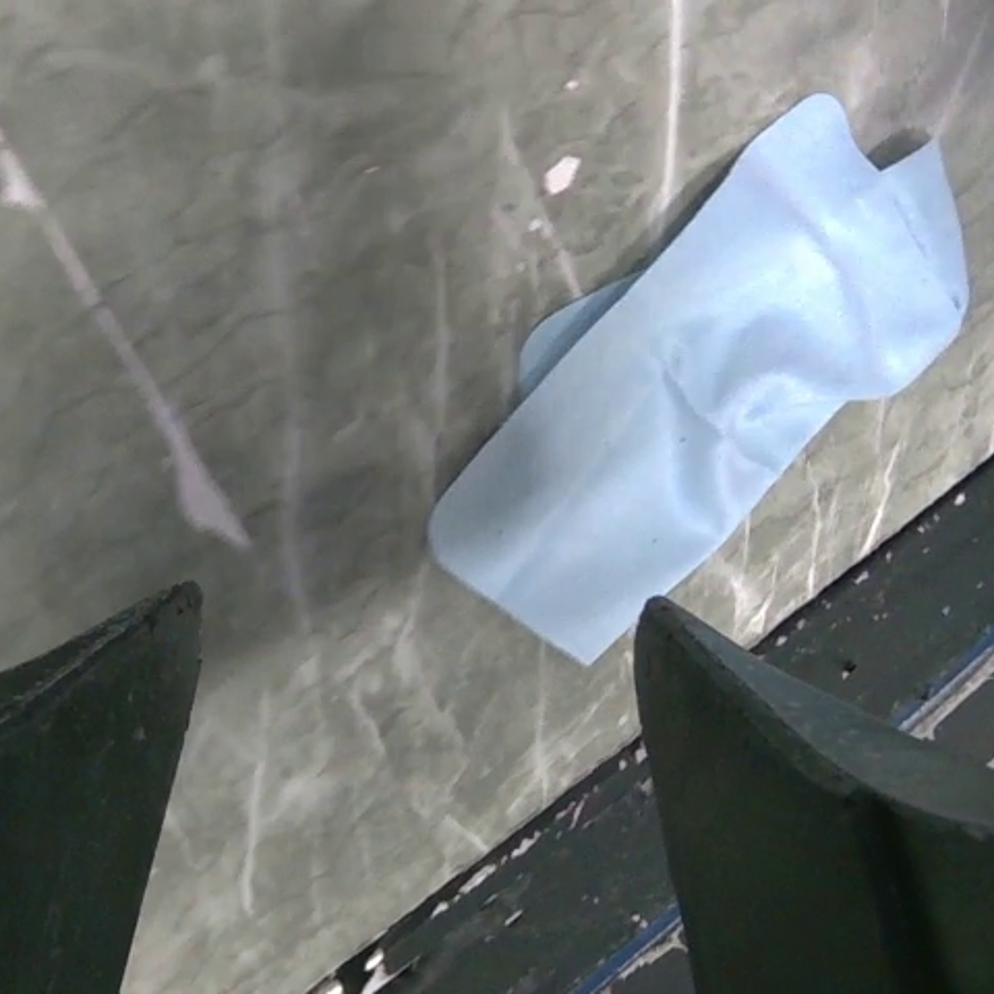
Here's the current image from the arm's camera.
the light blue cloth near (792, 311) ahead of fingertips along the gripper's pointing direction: 2.8 in
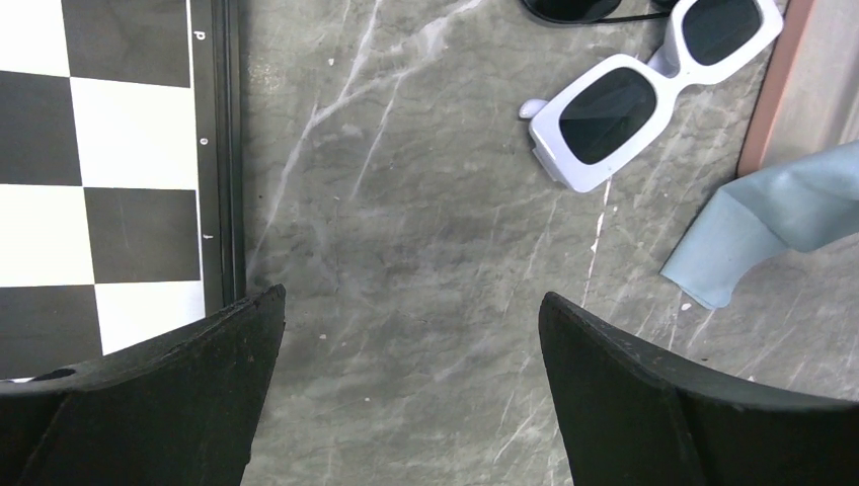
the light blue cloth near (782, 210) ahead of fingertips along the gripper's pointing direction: 3.9 in
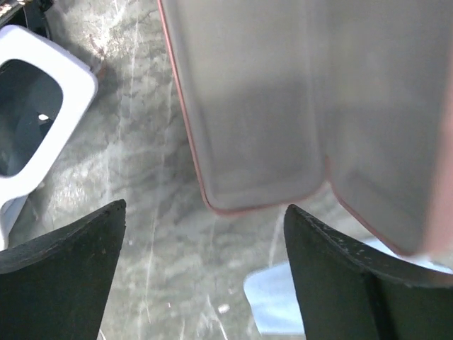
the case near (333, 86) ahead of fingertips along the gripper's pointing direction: 2.2 in
